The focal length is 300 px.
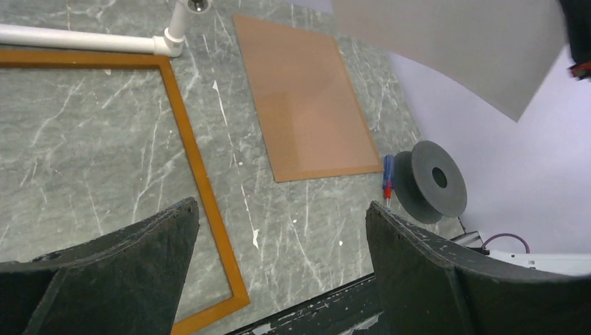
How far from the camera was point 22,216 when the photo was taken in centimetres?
35.9

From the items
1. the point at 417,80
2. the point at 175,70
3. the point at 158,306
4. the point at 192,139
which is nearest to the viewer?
the point at 158,306

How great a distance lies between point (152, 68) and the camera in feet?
1.70

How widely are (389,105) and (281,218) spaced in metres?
0.51

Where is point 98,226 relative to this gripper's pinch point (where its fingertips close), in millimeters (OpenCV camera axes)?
(-253, 58, 245)

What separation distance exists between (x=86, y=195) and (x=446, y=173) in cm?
74.4

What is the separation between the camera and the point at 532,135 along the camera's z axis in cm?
70.8

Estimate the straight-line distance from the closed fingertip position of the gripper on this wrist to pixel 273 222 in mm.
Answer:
386

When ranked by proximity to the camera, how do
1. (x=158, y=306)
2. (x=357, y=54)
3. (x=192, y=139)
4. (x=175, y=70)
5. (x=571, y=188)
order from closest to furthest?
1. (x=158, y=306)
2. (x=192, y=139)
3. (x=175, y=70)
4. (x=571, y=188)
5. (x=357, y=54)

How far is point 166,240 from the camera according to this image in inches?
4.33

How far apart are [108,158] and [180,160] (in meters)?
0.10

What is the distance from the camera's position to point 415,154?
711 millimetres

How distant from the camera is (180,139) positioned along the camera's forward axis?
0.50 m

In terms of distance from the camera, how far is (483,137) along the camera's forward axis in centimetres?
79.4

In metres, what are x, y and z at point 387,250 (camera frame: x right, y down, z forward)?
(0.035, 0.031, 0.115)

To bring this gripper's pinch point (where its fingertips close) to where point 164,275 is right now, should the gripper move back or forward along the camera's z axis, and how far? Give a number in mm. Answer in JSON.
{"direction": "back", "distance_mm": 40}

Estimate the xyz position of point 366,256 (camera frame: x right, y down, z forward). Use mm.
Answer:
(143, 174, 600)

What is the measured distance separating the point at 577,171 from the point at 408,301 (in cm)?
80.3

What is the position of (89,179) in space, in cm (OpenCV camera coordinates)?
(-28.2, 1.3, 40.9)

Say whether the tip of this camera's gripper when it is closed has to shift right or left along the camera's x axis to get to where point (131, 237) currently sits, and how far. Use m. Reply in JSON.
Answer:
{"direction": "left", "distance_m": 0.044}

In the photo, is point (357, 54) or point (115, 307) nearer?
point (115, 307)

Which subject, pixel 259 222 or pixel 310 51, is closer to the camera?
pixel 259 222

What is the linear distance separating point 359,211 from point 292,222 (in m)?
0.17

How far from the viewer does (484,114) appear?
2.589 feet

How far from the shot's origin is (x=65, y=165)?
1.317ft

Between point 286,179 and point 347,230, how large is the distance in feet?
0.53

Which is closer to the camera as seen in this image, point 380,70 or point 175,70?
point 175,70
